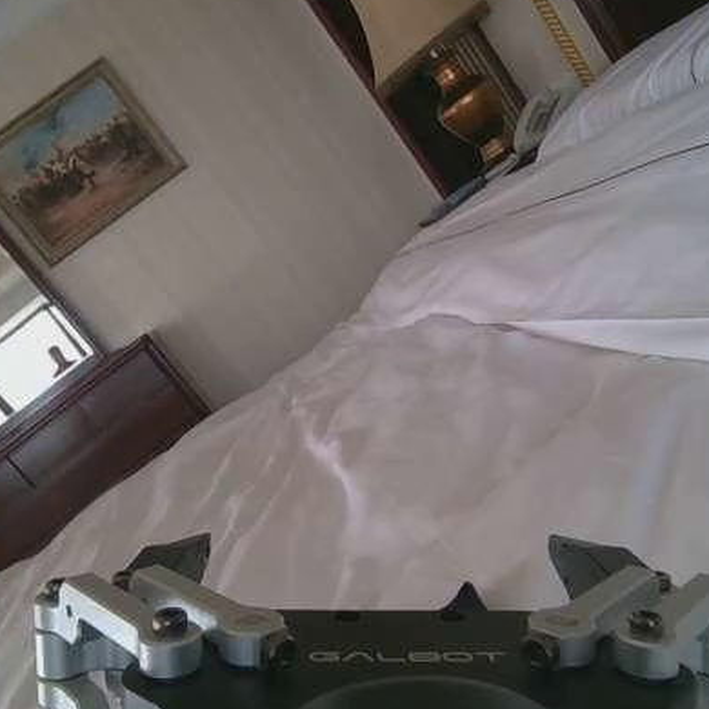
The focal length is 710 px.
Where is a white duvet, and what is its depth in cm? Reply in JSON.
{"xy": [666, 351], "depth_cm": 45.6}
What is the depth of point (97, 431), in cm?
291.3
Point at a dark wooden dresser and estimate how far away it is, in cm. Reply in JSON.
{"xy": [128, 408], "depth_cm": 293.0}
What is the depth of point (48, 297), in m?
3.23
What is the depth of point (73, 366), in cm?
328.9
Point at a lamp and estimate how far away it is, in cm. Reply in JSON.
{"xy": [411, 8], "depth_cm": 209.1}
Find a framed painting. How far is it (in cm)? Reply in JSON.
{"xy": [84, 153], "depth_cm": 322.5}
